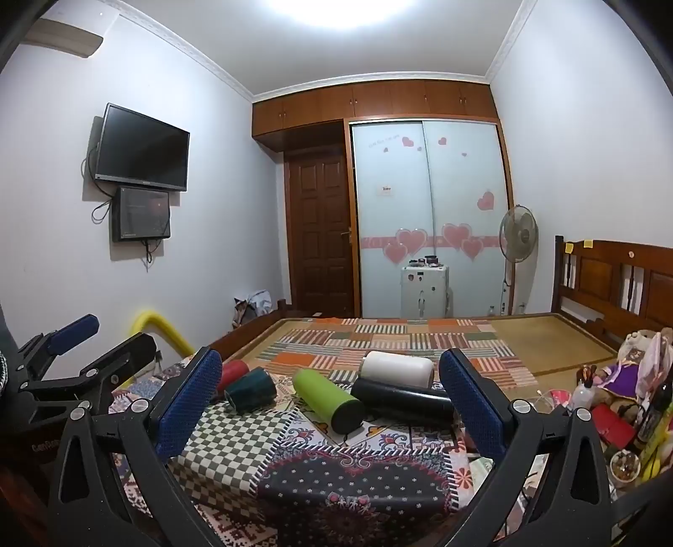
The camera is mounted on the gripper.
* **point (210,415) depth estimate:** 1.4 feet
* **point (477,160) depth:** 6.4 feet
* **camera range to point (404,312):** 6.6 feet
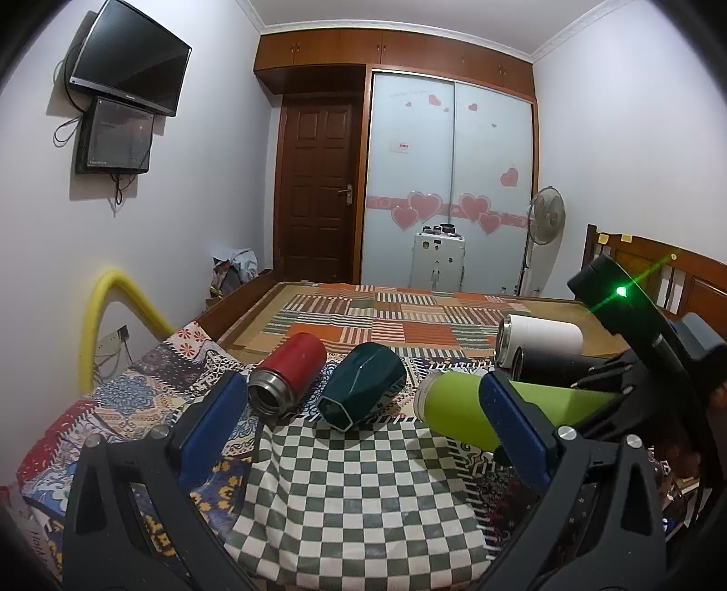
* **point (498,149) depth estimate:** 6.4 feet
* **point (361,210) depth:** 7.0 feet
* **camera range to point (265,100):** 7.2 feet
